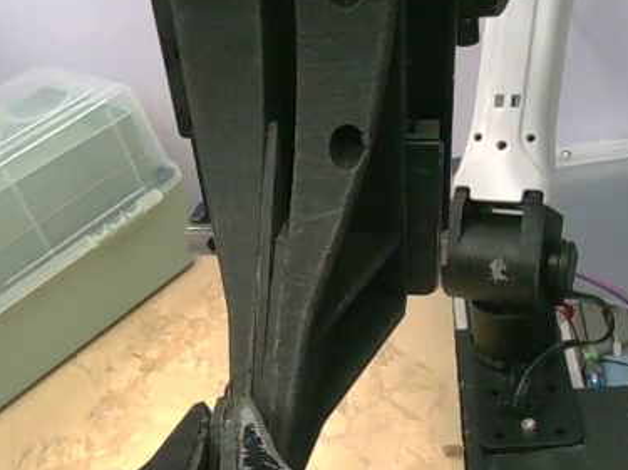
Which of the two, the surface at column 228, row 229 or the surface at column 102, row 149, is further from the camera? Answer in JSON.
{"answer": "surface at column 102, row 149"}
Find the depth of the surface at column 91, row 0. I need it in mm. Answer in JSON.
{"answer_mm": 742}
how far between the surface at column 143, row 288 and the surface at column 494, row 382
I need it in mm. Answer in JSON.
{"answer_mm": 366}
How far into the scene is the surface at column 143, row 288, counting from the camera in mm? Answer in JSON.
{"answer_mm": 731}
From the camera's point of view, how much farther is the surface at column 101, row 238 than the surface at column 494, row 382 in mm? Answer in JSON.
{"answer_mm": 105}
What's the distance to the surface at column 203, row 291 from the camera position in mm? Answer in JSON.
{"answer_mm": 740}
